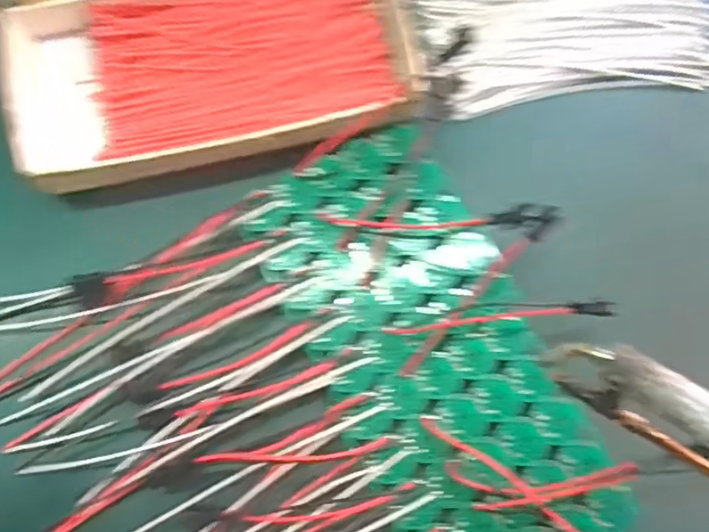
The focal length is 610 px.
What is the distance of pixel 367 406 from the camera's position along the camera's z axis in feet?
0.871

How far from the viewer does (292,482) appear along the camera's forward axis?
0.258 metres

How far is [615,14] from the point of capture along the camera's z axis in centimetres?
32.9

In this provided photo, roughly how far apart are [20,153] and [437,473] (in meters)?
0.234

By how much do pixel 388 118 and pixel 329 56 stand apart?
4.8 centimetres

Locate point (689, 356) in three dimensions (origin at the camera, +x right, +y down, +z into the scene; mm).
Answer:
(183, 49, 318)

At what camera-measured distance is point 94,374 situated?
0.277 meters

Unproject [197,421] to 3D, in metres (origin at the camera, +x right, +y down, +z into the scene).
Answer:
(-0.069, 0.070, 0.268)

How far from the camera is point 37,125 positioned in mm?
301

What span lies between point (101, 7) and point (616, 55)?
0.259m

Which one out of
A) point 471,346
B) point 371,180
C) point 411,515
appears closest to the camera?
point 411,515

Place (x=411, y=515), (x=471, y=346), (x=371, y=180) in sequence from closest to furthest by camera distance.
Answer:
(x=411, y=515)
(x=471, y=346)
(x=371, y=180)

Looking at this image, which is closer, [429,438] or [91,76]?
[429,438]

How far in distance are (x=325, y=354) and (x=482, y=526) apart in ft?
0.337

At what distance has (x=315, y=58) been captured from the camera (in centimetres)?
32.4

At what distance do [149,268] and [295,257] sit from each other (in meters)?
0.067

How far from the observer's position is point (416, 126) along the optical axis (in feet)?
1.015

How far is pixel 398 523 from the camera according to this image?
248mm

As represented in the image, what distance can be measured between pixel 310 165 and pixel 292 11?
3.27 inches

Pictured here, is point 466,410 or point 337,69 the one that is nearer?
point 466,410

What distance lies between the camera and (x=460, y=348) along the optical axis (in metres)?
0.273

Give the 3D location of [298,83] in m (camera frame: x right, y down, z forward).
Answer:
(-0.027, -0.088, 0.320)

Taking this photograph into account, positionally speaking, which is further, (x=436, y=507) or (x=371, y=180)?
(x=371, y=180)
